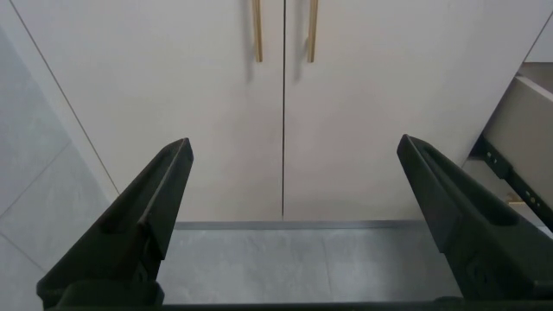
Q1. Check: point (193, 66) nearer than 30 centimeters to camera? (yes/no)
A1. no

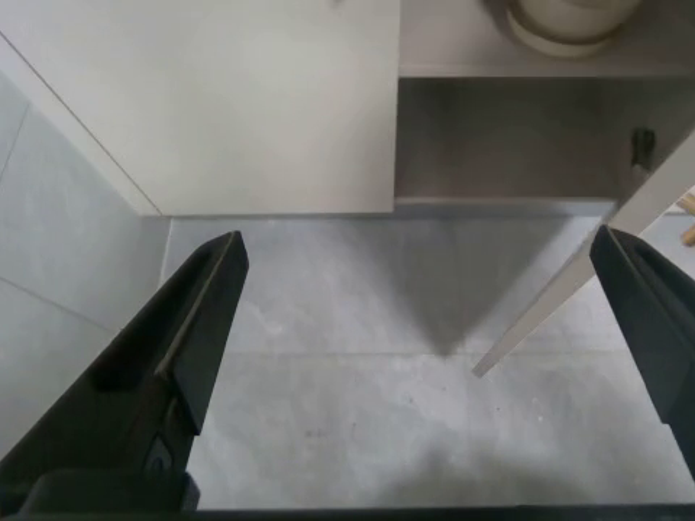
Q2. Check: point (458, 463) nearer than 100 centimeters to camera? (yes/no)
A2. yes

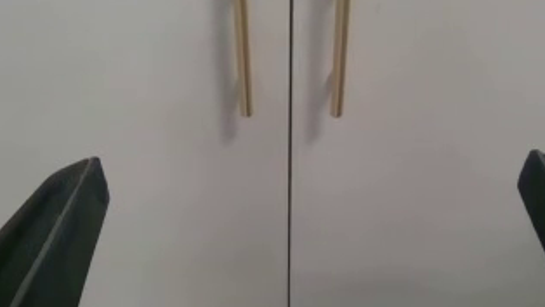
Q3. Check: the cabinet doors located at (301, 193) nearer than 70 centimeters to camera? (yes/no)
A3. yes

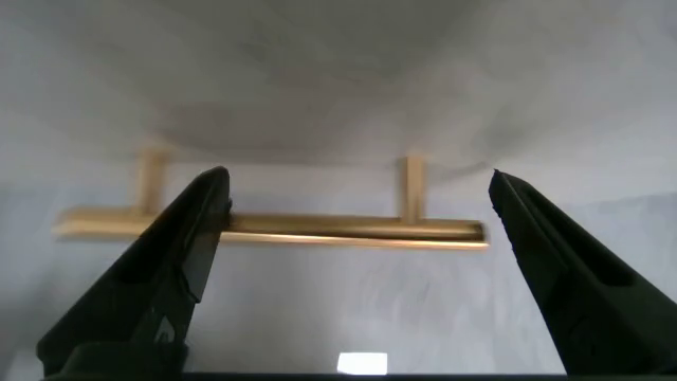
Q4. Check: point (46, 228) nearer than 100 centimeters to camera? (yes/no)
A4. yes

